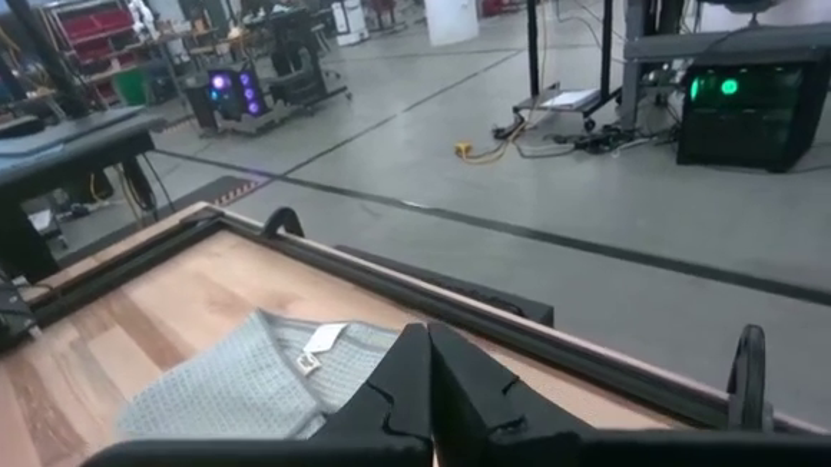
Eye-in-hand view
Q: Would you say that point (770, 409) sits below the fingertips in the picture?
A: Yes
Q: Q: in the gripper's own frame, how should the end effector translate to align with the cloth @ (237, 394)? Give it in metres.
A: Left by 0.142 m, down by 0.214 m
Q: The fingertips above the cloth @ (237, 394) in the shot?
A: Yes
